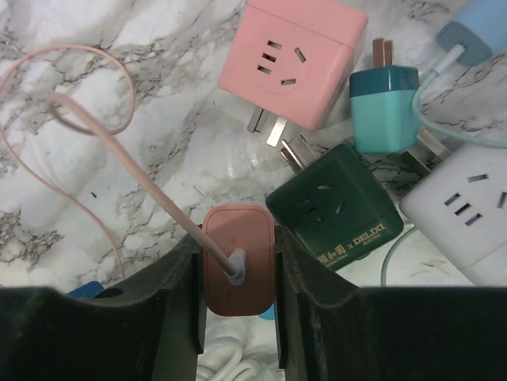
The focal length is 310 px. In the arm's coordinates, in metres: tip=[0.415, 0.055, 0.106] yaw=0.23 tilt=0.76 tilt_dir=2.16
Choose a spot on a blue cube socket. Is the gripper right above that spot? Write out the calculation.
Blue cube socket: pixel (386, 125)
Going straight down, the gripper lands at: (242, 233)
Offset right in the picture: about 0.064 m
Offset up in the picture: about 0.051 m
Picture right, in the arm's axes = (cos(yaw), sin(yaw)) = (cos(0.23), sin(0.23)) = (0.974, 0.228)
Picture up, in the arm's axes = (-sin(yaw), cos(yaw)) = (-0.228, 0.974)
Move = offset right * picture right + offset up * picture up = 0.064 * (0.974, 0.228) + 0.051 * (-0.228, 0.974) = (0.051, 0.064) m
Target = tip + move = (0.415, 0.055) + (0.051, 0.064) = (0.466, 0.119) m
Length of the move = sqrt(0.051^2 + 0.064^2) = 0.082 m
Lined up (within 0.02 m)? 0.082 >= 0.02, so no
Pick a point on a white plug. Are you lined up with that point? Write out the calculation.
White plug: pixel (456, 206)
Going straight down, the gripper lands at: (242, 233)
Offset right in the picture: about 0.097 m
Offset up in the picture: about 0.012 m
Picture right, in the arm's axes = (cos(yaw), sin(yaw)) = (cos(0.23), sin(0.23)) = (0.974, 0.228)
Picture up, in the arm's axes = (-sin(yaw), cos(yaw)) = (-0.228, 0.974)
Move = offset right * picture right + offset up * picture up = 0.097 * (0.974, 0.228) + 0.012 * (-0.228, 0.974) = (0.092, 0.034) m
Target = tip + move = (0.415, 0.055) + (0.092, 0.034) = (0.507, 0.089) m
Length of the move = sqrt(0.092^2 + 0.034^2) = 0.098 m
Lined up (within 0.02 m)? 0.098 >= 0.02, so no
